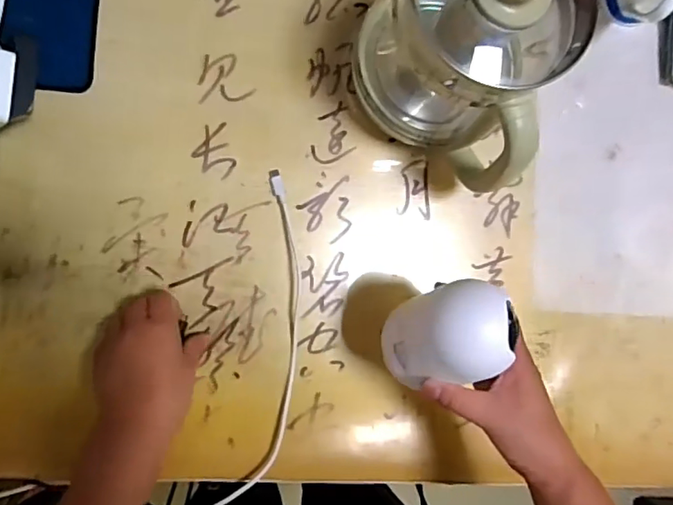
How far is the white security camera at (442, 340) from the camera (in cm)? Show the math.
Opposite edges: (381, 332), (520, 332)
Actual size ≈ 10.5 cm
Size in the image = 520 - 381 = 139 px
Focal length ≈ 530 px
Distance = focal length * actual size / size in the image = 530 * 10.5 / 139 = 40.0 cm
